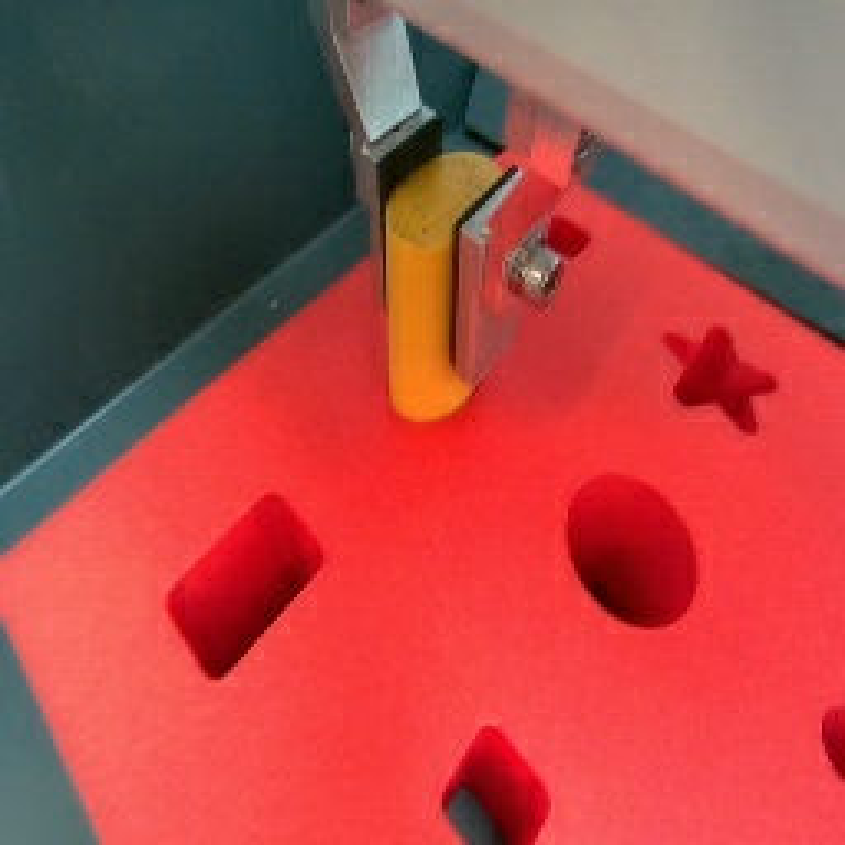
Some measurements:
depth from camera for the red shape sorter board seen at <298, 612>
roughly 12.3 centimetres
